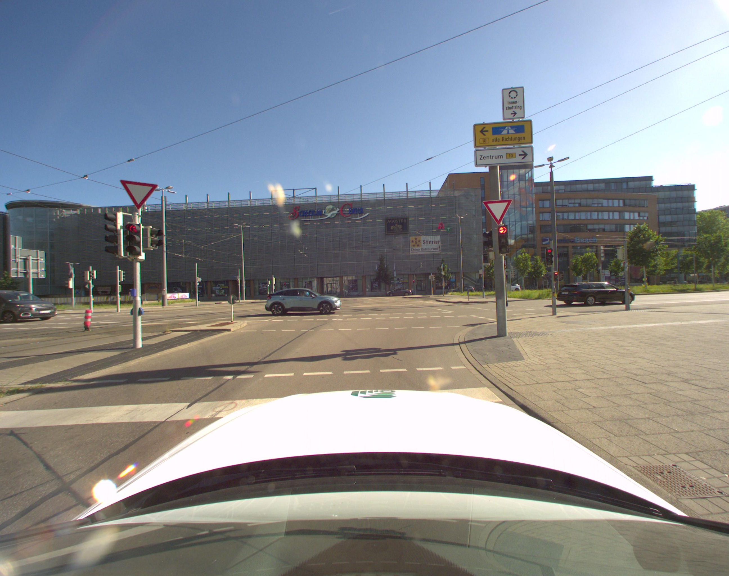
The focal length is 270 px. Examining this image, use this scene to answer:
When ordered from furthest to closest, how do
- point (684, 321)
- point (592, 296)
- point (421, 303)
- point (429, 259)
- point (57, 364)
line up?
point (429, 259)
point (421, 303)
point (592, 296)
point (684, 321)
point (57, 364)

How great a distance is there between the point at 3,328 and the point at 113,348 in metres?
11.5

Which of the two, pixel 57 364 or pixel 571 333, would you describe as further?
pixel 571 333

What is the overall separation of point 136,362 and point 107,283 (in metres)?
84.2

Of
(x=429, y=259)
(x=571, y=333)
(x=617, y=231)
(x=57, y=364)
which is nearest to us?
(x=57, y=364)

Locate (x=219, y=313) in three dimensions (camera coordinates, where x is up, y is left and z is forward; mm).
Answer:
(-1805, 10072, 18284)

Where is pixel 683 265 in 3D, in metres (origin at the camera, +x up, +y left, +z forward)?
(4.80, -72.69, 63.14)

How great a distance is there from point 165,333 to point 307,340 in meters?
5.36

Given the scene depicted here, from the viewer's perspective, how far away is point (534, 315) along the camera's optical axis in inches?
515

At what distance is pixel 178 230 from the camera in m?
72.9

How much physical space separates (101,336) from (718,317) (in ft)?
67.2

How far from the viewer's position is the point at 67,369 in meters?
5.18

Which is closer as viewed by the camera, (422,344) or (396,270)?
(422,344)

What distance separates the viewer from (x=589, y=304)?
17.0 m

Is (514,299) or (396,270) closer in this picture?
(514,299)

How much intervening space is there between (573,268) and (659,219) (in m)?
36.7

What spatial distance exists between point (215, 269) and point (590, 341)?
238ft

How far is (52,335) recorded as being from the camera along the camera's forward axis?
9939mm

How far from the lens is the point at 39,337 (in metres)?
9.49

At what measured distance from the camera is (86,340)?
8.55 m

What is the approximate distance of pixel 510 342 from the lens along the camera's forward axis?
6.94m

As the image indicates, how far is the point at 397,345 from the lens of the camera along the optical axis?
284 inches

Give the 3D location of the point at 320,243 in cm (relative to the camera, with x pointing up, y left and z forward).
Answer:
(991, 1143, 6346)
